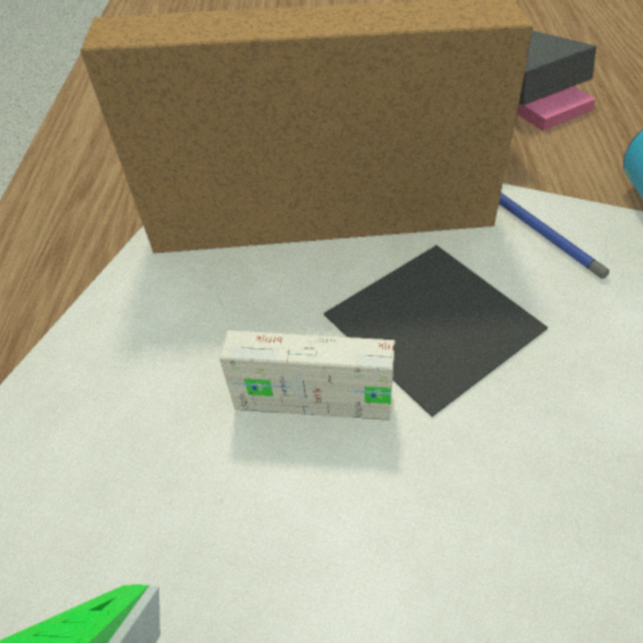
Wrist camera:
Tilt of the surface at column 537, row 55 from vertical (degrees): 79°
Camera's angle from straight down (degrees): 41°
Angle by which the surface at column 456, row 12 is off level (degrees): 0°
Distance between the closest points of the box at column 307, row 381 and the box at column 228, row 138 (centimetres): 10 centimetres
